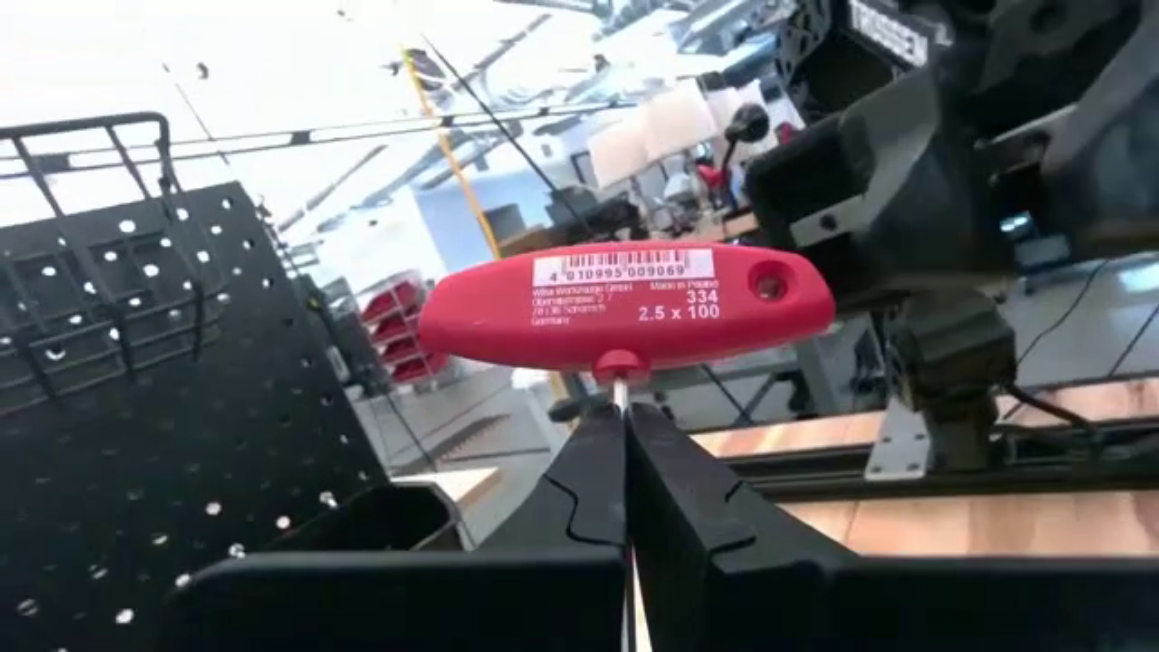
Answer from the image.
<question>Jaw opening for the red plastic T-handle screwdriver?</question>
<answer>2.7 centimetres</answer>
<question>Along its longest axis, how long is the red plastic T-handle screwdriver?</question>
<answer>I'd put the red plastic T-handle screwdriver at 7.9 centimetres.</answer>
